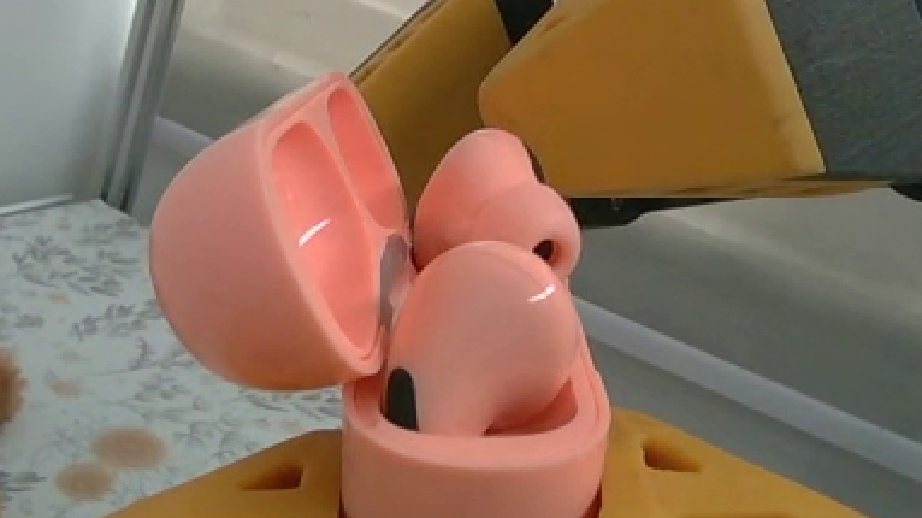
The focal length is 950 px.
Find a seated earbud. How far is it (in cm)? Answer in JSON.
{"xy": [489, 336], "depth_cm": 7.3}
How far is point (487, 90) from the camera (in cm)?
12.3
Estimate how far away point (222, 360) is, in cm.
7.3
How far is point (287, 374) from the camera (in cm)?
7.3
